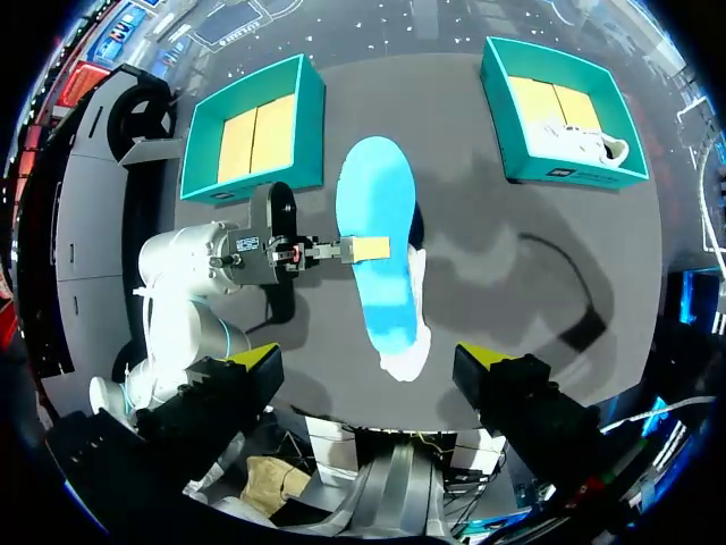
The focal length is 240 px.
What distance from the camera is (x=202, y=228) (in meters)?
0.250

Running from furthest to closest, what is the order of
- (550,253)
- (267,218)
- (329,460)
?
1. (329,460)
2. (550,253)
3. (267,218)

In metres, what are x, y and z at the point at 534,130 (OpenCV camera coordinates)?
(0.328, -0.259, 0.337)

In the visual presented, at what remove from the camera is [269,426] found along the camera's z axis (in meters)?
1.517

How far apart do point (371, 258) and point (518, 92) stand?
1.862 ft

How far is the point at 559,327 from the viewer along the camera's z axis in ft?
1.348

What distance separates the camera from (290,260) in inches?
9.46

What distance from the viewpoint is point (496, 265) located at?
44.7cm

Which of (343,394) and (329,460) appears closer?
(343,394)

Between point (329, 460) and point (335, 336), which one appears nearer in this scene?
point (335, 336)

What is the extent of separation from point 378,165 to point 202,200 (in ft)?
1.750

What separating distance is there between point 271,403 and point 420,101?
0.916 m

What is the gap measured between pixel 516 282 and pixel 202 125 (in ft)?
3.007

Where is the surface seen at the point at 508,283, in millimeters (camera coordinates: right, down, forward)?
(294, 45, 442)

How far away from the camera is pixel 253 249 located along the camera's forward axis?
235 millimetres

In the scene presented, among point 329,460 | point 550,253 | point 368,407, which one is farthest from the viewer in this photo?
point 329,460

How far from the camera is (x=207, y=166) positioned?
552mm

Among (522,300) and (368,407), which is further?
(368,407)

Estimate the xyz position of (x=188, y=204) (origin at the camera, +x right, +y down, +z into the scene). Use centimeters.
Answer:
(-62.2, -19.7, 64.8)

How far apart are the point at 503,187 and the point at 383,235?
347 mm

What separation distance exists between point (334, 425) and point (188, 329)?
811 mm

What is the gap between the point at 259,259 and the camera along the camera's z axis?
0.774 feet

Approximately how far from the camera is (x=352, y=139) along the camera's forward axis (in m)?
0.505
